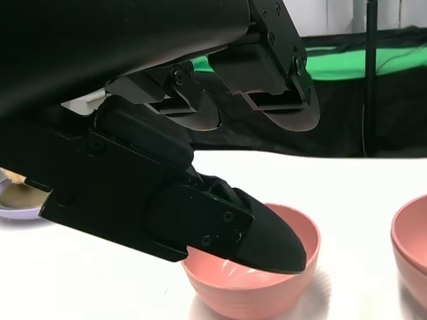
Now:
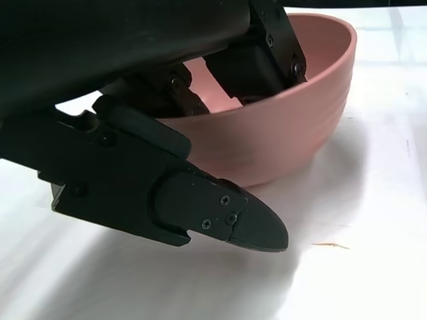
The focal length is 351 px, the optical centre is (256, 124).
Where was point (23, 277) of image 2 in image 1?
out of view
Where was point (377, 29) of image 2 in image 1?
[344, 183]
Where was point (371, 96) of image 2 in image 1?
[336, 248]
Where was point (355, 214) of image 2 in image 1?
out of view
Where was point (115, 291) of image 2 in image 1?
out of view
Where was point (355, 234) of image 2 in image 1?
out of view
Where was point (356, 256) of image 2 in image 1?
out of view
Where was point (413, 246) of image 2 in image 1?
out of view
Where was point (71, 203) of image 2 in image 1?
on the gripper
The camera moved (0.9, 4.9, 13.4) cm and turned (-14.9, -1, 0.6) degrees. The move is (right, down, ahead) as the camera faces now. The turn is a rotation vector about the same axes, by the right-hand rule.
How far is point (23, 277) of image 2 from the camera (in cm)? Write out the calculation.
In image 1: out of view, so can't triangulate
Depth ≈ 14.0 cm
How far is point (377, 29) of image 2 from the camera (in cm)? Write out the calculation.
In image 1: (344, 183)
Lens distortion: small
With the camera's turn undone = (344, 183) rotated by (14.9, 1, -0.6) degrees = (350, 90)
Disparity in y = 90 - 29 = 61 px
Pixels from centre = 90 - 124 = -34 px
Depth = (focal length · move down - pixels from centre · move ahead) / disparity = (351 · 4.9 - (-34) · 13.4) / 61 = (1719.9 - (-455.6)) / 61 = 2175.5 / 61 = 35.7 cm
